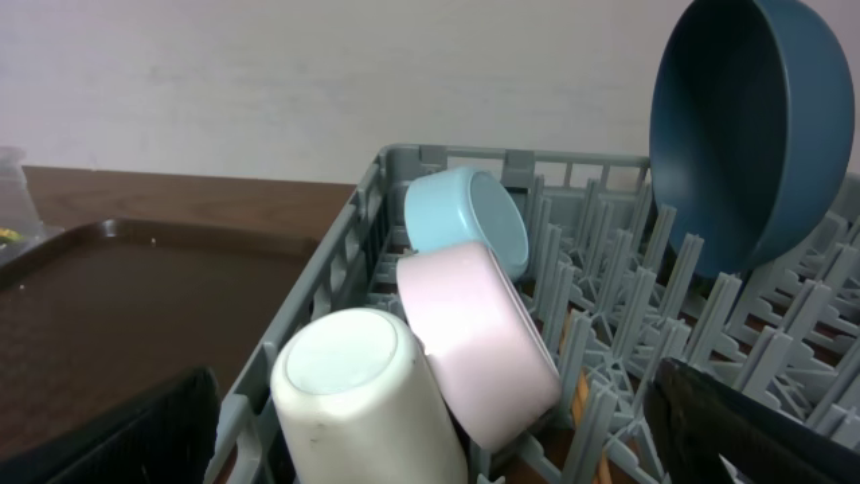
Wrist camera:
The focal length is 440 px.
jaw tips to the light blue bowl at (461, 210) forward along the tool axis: 22.6 cm
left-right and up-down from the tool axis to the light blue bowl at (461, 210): 2.4 cm right; 4.1 cm down
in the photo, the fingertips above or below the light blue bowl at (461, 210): below
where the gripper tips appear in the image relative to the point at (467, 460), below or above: above
